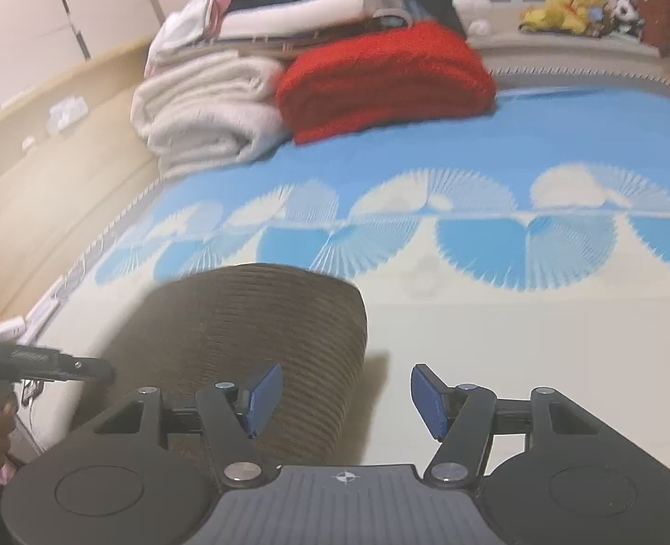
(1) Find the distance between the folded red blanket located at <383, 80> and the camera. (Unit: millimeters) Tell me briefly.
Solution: 797 millimeters.
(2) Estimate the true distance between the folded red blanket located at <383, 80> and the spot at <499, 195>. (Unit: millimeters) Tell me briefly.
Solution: Somewhere around 472 millimeters.
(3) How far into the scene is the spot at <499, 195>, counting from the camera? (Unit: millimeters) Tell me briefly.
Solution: Looks like 536 millimeters.
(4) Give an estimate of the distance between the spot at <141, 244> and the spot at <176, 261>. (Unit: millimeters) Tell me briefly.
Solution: Around 269 millimeters, point to point.
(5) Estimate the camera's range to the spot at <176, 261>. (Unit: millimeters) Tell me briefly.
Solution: Somewhere near 733 millimeters.
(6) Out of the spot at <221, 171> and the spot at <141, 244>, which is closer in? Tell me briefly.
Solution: The spot at <141, 244> sits closer.
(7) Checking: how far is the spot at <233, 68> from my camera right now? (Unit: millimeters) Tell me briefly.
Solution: Maybe 908 millimeters.
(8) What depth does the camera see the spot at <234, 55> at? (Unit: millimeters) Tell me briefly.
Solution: Roughly 900 millimeters.
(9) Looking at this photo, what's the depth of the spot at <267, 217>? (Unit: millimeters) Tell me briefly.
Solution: 729 millimeters.
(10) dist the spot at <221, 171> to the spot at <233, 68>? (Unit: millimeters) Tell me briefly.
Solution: ~352 millimeters
